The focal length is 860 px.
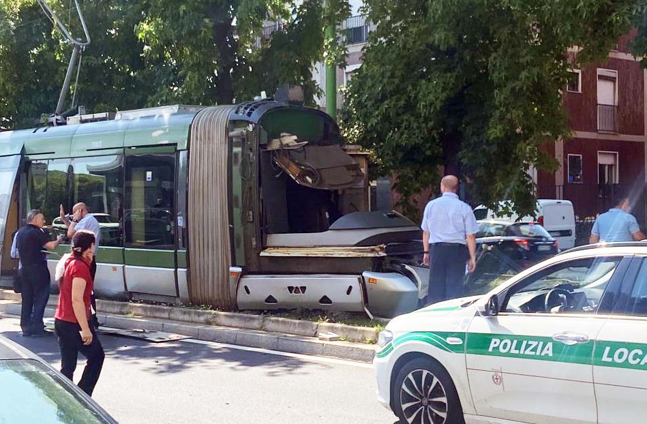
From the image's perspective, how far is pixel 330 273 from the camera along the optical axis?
11304mm

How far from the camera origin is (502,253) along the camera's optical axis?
47.2ft

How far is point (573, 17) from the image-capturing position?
11421 mm

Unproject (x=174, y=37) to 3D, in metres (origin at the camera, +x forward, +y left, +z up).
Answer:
(16.34, 2.85, 3.34)

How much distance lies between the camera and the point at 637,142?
32.1 meters

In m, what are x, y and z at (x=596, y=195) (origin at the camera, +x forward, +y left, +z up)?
(30.14, -9.59, 0.56)

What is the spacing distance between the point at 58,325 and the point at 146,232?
21.5 ft

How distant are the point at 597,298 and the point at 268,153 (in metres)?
7.08

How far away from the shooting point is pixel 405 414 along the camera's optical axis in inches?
250

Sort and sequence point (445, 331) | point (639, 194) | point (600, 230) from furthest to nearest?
point (639, 194)
point (600, 230)
point (445, 331)

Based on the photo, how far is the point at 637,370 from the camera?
16.4 feet

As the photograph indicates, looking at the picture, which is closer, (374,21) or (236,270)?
(236,270)

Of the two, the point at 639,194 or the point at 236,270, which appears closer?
the point at 236,270

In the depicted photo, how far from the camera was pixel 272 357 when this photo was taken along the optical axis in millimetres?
10052

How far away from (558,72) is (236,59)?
720 cm

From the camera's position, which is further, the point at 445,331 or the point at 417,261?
the point at 417,261

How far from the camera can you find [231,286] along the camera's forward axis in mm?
12091

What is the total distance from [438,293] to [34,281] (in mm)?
5242

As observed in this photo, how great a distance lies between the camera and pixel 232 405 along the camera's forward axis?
756cm

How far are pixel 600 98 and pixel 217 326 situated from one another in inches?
910

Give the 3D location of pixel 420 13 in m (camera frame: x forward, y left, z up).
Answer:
(13.47, -1.53, 3.12)

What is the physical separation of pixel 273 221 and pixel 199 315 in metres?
1.70

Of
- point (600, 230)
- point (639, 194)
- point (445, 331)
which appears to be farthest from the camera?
point (639, 194)
